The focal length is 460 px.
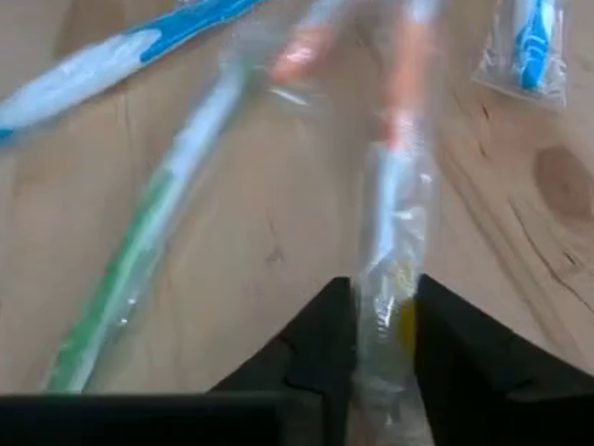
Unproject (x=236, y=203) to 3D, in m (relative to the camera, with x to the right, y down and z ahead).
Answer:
(-0.017, -0.005, 0.132)

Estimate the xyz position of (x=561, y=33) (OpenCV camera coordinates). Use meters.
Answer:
(0.093, -0.067, 0.152)

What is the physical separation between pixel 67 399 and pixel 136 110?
0.449 feet

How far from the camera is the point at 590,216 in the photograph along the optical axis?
4.44 inches

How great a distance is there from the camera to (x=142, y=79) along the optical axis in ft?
0.55

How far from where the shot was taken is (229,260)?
0.12 metres

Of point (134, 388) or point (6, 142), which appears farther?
point (6, 142)

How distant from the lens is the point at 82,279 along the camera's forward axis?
12.6 centimetres

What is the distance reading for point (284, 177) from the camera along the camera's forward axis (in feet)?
0.44

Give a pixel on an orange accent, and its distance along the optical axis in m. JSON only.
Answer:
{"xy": [407, 82], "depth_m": 0.148}

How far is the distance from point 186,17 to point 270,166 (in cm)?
7.6

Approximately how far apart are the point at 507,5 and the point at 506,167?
0.08m

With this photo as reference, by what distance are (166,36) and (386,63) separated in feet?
0.26

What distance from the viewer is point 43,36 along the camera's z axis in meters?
0.19

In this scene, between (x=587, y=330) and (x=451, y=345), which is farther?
(x=587, y=330)

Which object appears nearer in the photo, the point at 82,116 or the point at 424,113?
the point at 424,113

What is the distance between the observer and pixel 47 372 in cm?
11.3

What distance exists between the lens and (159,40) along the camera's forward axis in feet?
0.56
